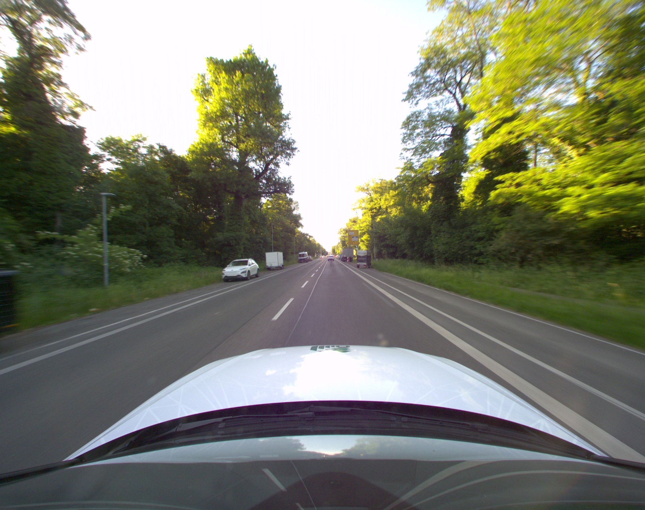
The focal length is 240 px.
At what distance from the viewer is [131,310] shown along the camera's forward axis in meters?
8.14

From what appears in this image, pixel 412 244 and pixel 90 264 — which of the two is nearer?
pixel 90 264

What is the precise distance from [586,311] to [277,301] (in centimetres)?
807

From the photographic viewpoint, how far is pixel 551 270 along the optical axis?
10132 millimetres

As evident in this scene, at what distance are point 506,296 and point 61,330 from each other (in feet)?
41.3

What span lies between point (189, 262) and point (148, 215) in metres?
8.31

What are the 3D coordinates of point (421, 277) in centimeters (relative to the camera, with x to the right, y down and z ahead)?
(554, 137, 1419)

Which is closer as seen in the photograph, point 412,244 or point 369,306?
point 369,306

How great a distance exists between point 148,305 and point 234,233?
2231cm

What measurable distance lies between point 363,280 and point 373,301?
666 cm

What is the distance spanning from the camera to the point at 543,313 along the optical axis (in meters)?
5.99

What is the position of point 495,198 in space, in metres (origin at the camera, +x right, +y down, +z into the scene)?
(9.72, -3.11, 13.91)

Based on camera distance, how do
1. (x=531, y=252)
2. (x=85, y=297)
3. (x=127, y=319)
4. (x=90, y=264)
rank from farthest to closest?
(x=90, y=264) → (x=531, y=252) → (x=85, y=297) → (x=127, y=319)

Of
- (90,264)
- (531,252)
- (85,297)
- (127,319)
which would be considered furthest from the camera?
(90,264)

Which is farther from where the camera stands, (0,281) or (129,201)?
(129,201)

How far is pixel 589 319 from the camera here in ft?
16.9

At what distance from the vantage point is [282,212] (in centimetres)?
6322

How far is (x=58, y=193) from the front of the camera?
18421mm

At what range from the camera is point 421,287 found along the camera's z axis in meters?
11.4

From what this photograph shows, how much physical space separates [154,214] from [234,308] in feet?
67.0

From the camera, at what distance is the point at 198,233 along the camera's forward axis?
104ft

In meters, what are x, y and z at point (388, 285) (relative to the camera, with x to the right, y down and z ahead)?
(3.14, 1.60, 12.41)

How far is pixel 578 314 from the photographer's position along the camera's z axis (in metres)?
5.52
